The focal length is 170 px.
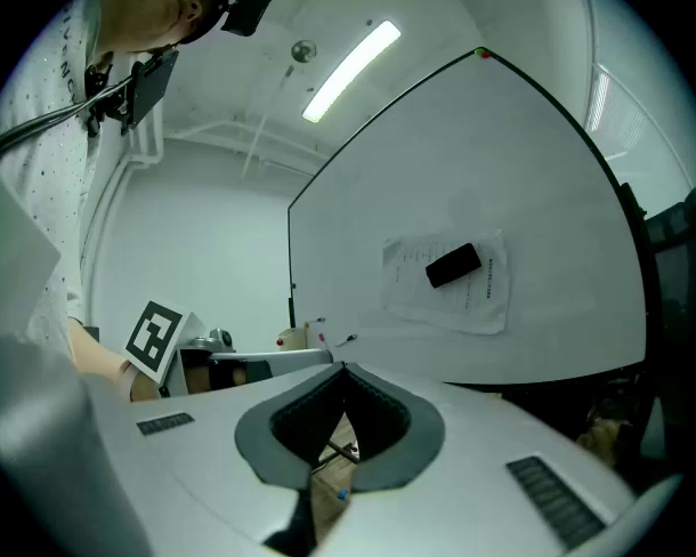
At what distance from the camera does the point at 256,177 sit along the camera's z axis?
2.11 m

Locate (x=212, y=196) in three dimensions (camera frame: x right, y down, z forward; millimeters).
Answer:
(-1692, -1023, 1696)

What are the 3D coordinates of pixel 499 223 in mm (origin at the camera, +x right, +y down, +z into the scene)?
(308, -111, 278)

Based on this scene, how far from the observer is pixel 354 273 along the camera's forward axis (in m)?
0.58

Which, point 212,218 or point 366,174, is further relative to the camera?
point 212,218

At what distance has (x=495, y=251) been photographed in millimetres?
285

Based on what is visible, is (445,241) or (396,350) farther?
(396,350)

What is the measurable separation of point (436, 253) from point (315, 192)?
0.67m

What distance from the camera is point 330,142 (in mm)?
2748

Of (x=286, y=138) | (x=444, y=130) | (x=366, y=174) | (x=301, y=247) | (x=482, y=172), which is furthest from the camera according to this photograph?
(x=286, y=138)

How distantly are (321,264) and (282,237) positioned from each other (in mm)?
1745

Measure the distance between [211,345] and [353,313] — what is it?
18.91 inches

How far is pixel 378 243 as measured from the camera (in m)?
0.51

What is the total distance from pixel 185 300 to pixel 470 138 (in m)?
2.33

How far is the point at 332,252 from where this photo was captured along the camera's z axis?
673mm

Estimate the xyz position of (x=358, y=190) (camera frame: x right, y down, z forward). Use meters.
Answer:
(0.040, -0.317, 0.576)

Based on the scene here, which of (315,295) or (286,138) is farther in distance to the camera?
(286,138)

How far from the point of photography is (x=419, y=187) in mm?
409

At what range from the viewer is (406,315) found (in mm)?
434

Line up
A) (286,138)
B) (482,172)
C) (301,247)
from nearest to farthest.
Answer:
(482,172)
(301,247)
(286,138)

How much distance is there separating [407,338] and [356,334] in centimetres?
19.1

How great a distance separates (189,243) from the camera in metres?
1.48

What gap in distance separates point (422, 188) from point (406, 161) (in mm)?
115
